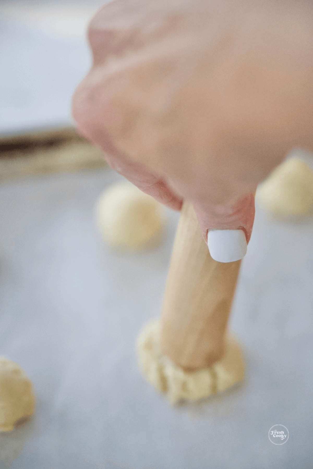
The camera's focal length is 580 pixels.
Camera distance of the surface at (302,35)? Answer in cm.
13.0
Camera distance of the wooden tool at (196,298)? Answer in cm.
19.8
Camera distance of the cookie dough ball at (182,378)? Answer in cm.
22.6
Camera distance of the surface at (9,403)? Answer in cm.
20.8
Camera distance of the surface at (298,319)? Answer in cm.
26.3
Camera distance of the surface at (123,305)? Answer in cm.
27.3
